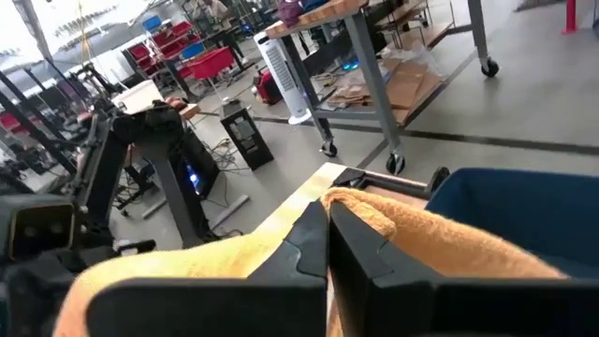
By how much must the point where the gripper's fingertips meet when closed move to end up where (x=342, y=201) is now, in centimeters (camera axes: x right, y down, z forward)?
(0.5, -0.7, -0.1)

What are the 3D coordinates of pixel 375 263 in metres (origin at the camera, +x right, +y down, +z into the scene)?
(0.017, 0.020, 0.065)

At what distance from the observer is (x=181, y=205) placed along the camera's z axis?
1.636 feet

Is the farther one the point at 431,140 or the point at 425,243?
the point at 431,140

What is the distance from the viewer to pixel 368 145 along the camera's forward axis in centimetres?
220.2

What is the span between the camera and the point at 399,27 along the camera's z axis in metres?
2.239

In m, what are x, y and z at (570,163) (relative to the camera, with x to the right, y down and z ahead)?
(1.251, -0.022, 1.374)

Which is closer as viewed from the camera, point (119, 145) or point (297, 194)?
point (119, 145)

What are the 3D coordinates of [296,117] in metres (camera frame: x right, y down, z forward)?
(-0.016, -0.489, 2.933)

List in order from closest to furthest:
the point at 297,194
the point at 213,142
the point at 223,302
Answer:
1. the point at 223,302
2. the point at 297,194
3. the point at 213,142

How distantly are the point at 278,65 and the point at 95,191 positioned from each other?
243.0 centimetres

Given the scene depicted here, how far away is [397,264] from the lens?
0.209 ft

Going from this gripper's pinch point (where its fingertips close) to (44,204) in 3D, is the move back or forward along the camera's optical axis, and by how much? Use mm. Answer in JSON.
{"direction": "forward", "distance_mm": 145}

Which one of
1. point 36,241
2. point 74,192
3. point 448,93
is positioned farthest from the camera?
point 448,93

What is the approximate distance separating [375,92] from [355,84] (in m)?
0.370

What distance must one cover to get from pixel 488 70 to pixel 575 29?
0.710 meters

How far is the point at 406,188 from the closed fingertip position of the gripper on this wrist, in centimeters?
56.5

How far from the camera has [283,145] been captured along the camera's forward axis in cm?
279.1

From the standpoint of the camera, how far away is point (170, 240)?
2.258 m

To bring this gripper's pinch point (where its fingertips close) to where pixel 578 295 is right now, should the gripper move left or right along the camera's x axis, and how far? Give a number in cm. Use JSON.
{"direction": "right", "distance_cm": 2.1}

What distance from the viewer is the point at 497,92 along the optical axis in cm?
206.8

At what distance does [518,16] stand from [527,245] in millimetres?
3405

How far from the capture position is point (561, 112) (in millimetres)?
1645

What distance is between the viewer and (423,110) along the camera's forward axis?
228.9 centimetres

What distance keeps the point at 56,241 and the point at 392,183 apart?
1.907 feet

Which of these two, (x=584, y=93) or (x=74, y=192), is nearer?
(x=74, y=192)
